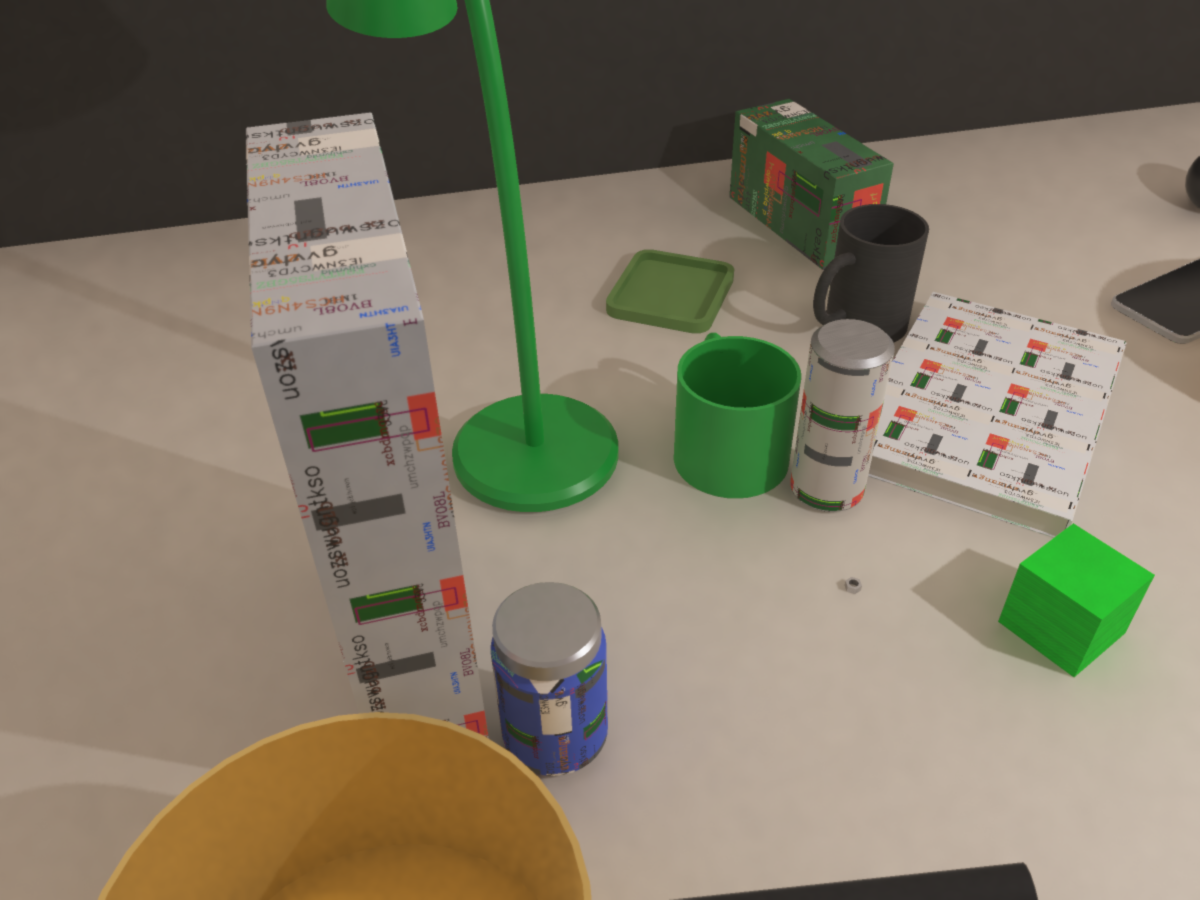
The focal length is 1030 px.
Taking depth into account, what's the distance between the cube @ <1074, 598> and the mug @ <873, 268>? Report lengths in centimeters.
33.6 centimeters
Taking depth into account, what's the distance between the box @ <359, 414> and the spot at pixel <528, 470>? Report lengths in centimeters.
34.9 centimeters
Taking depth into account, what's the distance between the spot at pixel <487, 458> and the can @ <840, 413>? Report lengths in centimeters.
25.6 centimeters
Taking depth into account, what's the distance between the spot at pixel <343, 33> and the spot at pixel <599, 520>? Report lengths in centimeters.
56.3 centimeters
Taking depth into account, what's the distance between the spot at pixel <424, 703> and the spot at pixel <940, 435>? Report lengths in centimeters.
43.9 centimeters
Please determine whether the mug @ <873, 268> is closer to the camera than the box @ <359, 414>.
No
